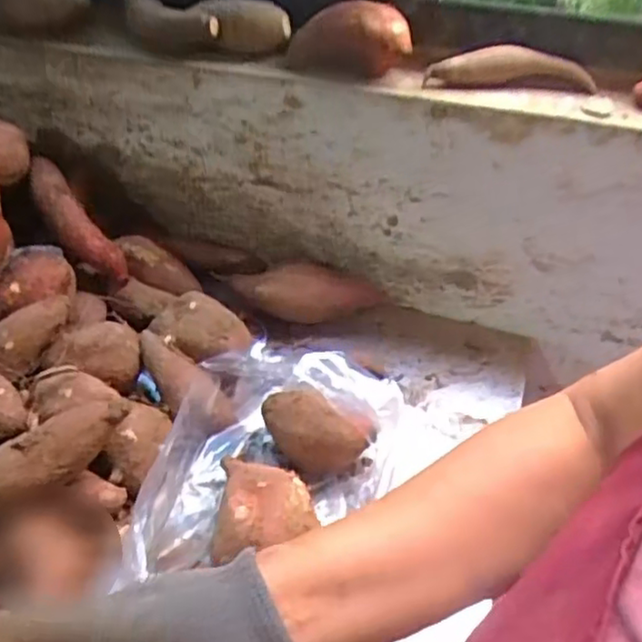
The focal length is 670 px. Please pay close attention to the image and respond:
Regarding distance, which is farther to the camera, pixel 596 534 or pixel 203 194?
pixel 203 194

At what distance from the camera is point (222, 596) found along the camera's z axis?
0.884ft

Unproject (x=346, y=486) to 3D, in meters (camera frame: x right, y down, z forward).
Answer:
(0.022, 0.139, 0.561)

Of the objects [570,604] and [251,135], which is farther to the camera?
[251,135]

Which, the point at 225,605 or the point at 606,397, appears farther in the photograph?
the point at 606,397

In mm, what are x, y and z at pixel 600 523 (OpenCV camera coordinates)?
(105, 76, 251)

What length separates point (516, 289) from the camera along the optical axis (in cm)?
68.0

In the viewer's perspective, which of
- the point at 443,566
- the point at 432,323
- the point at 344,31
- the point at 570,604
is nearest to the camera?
the point at 570,604

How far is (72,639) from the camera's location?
25.5cm

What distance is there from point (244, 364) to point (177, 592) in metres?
0.291

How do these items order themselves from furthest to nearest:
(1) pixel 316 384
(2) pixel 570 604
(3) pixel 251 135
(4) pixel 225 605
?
(3) pixel 251 135, (1) pixel 316 384, (4) pixel 225 605, (2) pixel 570 604

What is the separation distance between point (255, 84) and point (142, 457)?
354 millimetres

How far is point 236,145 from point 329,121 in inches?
4.14

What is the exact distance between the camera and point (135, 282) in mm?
686

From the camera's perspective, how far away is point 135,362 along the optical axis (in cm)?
60.1

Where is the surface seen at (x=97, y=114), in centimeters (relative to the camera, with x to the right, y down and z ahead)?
(-23.3, -21.6, 69.5)

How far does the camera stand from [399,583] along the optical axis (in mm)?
291

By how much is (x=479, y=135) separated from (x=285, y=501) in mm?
351

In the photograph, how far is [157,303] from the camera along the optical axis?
0.669m

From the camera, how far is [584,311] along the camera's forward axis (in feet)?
2.189

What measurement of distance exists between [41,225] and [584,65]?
53.8 cm

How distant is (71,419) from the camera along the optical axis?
495 millimetres

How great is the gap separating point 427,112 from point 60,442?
0.410 m
